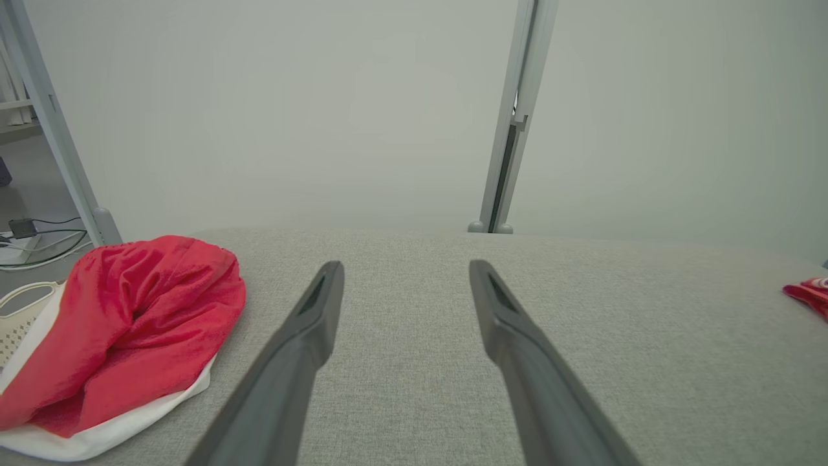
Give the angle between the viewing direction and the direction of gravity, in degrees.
61

